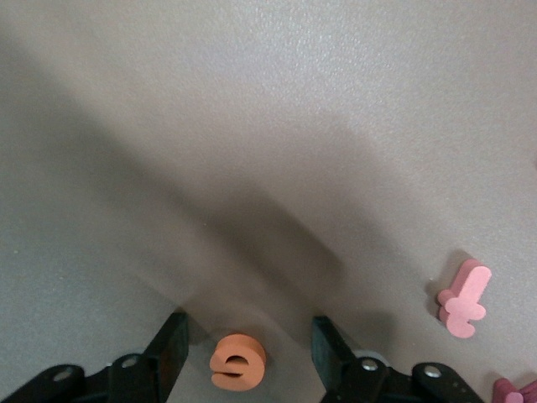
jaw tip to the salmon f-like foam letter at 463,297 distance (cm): 9.8
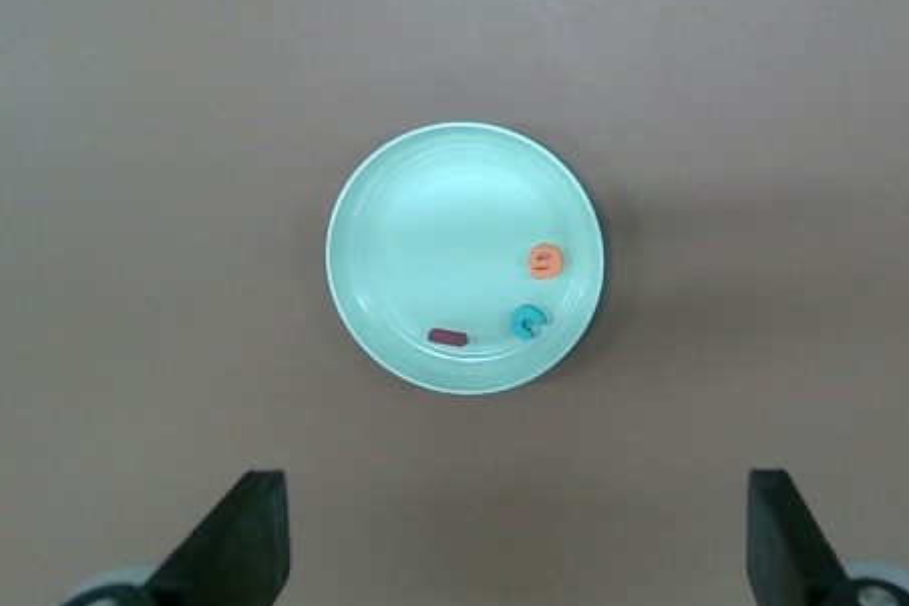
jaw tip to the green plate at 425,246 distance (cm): 42.4
